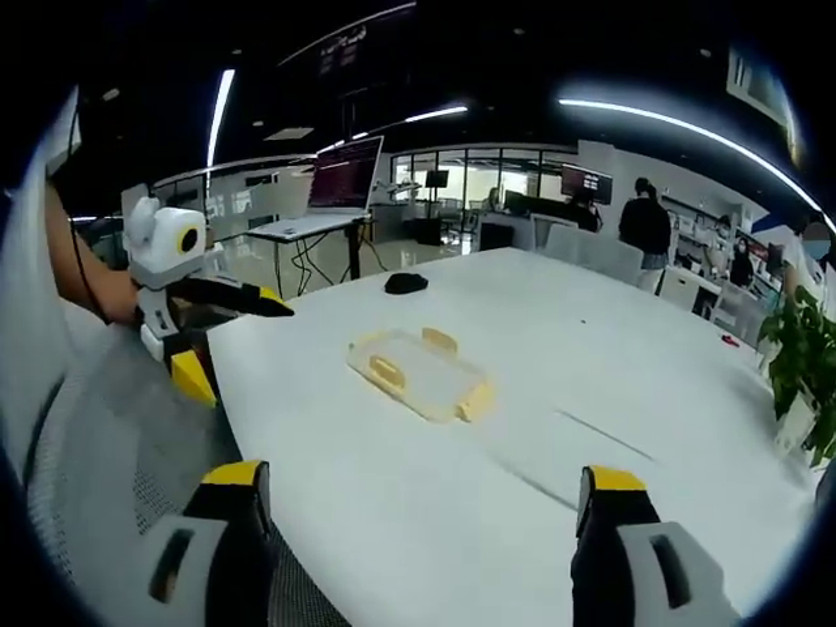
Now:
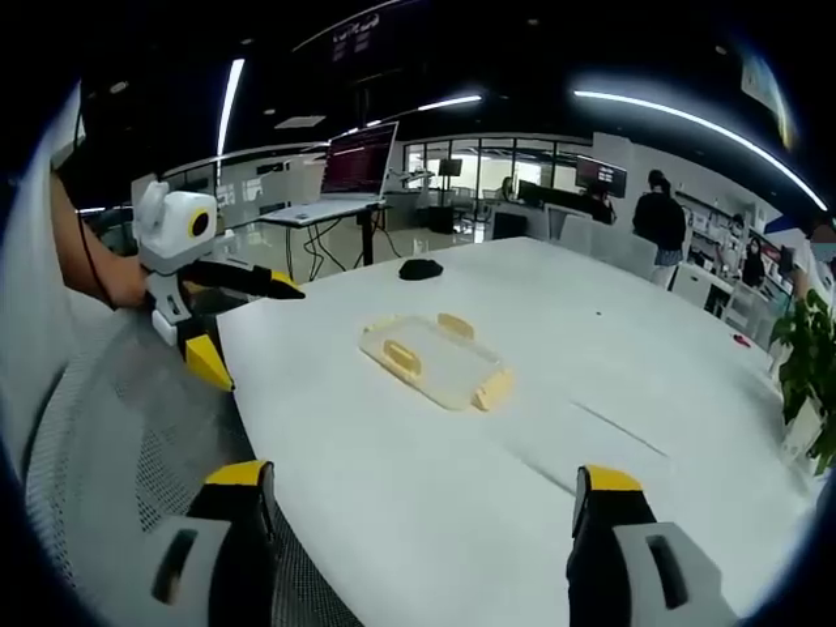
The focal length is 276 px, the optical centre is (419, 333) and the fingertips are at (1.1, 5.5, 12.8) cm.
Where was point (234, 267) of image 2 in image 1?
[223, 284]
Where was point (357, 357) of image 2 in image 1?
[344, 372]
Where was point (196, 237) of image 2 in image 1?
[185, 253]
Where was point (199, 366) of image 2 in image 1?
[184, 381]
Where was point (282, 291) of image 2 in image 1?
[271, 309]
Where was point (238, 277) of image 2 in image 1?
[227, 294]
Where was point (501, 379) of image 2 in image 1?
[484, 391]
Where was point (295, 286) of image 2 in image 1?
[284, 303]
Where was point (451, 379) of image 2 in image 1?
[434, 392]
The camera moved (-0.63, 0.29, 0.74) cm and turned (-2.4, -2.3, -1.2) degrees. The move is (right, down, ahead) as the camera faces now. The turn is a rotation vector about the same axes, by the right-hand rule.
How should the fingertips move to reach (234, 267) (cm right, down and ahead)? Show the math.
In image 1: (223, 284)
Lens distortion: too large to triangulate
Depth ≈ 22.6 cm
Right of the camera ≈ -18.7 cm
Down from the camera ≈ -6.7 cm
From the fingertips = (right, down, depth) - fingertips = (-18.7, -6.7, 22.6) - (1.1, 5.5, 12.8) = (-19.8, -12.2, 9.8) cm
Would the fingertips close on that exact spot? no
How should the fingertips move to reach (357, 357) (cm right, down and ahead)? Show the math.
In image 1: (344, 372)
Lens distortion: small
With the camera's turn undone = (344, 372) rotated by (2.4, 2.3, 1.2) degrees = (355, 359)
Shift in x = 355 - 357 = -2 px, too small to triangulate
Depth ≈ 34.4 cm
Right of the camera ≈ -8.0 cm
Down from the camera ≈ 3.0 cm
From the fingertips = (right, down, depth) - fingertips = (-8.0, 3.0, 34.4) - (1.1, 5.5, 12.8) = (-9.1, -2.5, 21.6) cm
Would the fingertips close on that exact spot? no
